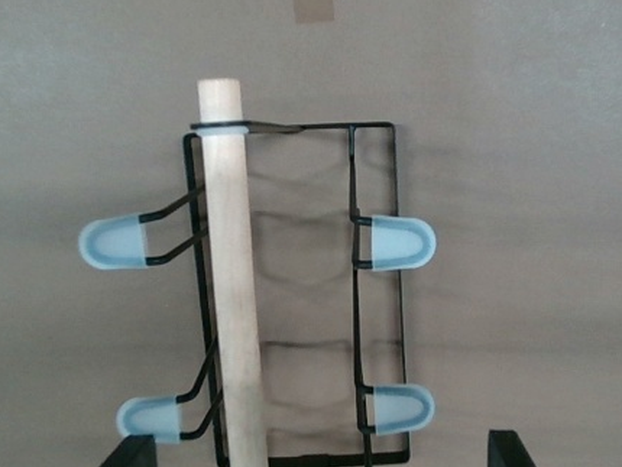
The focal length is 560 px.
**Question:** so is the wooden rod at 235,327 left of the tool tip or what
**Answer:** yes

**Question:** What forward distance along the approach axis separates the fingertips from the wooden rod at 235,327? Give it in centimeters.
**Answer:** around 2.9 cm

